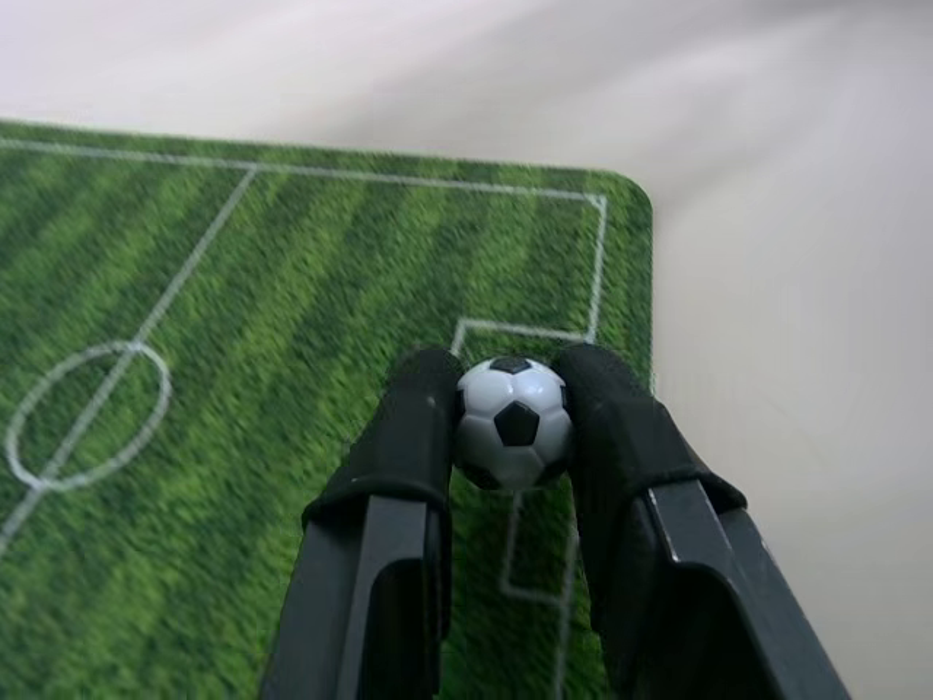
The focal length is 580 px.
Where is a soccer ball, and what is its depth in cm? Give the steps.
Position in the image: (509, 422)
Endpoints: (513, 358), (513, 489)
Size in the image = 489 - 358 = 131 px
Actual size: about 2.0 cm
Distance = focal length * actual size / size in the image = 580 * 2.0 / 131 = 8.9 cm
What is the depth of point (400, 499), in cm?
6.3
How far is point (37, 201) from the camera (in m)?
0.190
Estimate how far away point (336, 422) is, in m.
0.125
